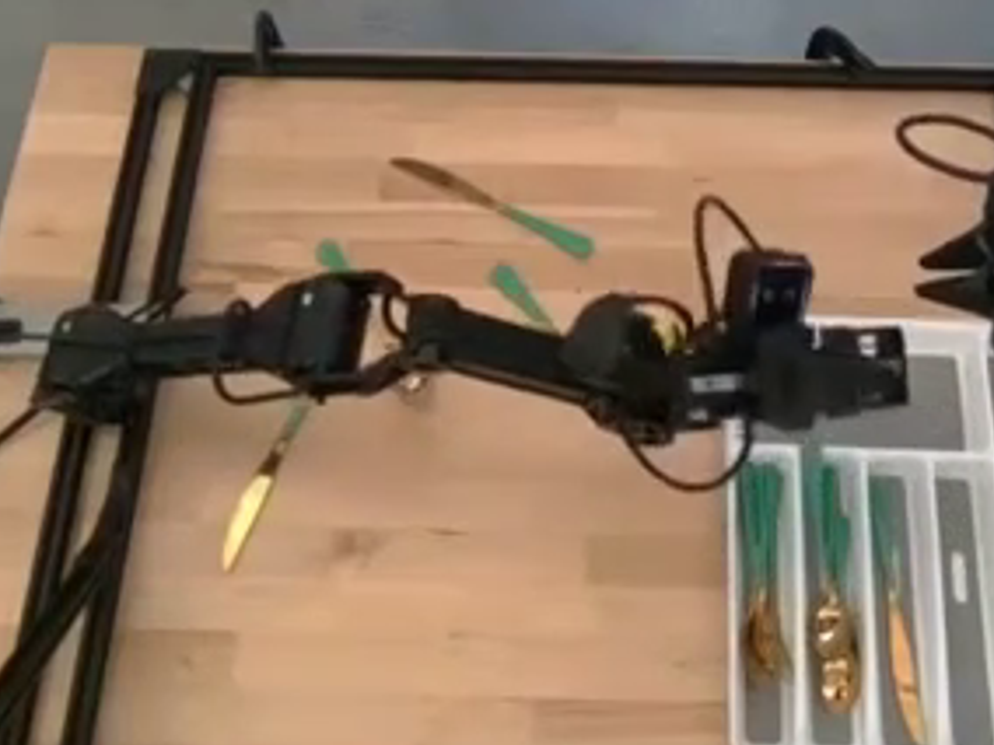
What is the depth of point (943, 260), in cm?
83.7
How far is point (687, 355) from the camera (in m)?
0.69
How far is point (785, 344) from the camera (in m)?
0.69
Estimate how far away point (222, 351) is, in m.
0.84
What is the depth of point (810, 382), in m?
0.68
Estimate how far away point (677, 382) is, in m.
0.67
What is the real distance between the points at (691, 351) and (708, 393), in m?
0.03
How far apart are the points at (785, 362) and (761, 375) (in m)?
0.02
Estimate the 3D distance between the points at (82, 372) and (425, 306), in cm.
32.3
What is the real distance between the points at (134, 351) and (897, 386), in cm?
58.6
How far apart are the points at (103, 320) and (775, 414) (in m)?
0.56
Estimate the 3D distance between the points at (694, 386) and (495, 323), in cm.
18.1
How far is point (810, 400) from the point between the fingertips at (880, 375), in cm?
4.7
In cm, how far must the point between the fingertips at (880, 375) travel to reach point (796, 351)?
5.8
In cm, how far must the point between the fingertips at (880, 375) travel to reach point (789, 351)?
6.0
